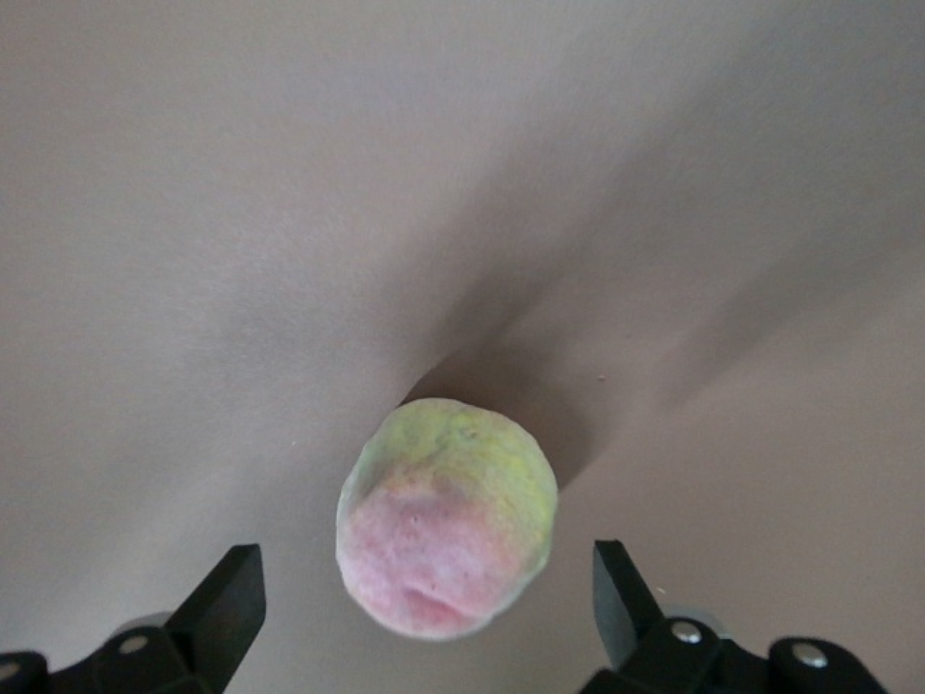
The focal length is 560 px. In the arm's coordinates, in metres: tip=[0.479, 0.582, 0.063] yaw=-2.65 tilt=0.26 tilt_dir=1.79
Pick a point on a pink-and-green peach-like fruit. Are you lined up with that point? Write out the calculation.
Pink-and-green peach-like fruit: pixel (448, 495)
Going straight down, the gripper lands at: (429, 552)
Error right in the image ≈ 0.005 m
Error up in the image ≈ 0.019 m
Image right, in the arm's axes = (cos(yaw), sin(yaw)) = (cos(-2.65), sin(-2.65)) = (-0.882, -0.472)
Image up, in the arm's axes = (-sin(yaw), cos(yaw)) = (0.472, -0.882)
Move = error right · image right + error up · image up = 0.005 · (-0.882, -0.472) + 0.019 · (0.472, -0.882) = (0.005, -0.019) m
Goal = tip + move = (0.479, 0.582) + (0.005, -0.019) = (0.484, 0.563) m
Length of the move = √(0.005² + (-0.019)²) = 0.01965 m
Lined up (within 0.02 m)? 0.01965 < 0.02, so yes
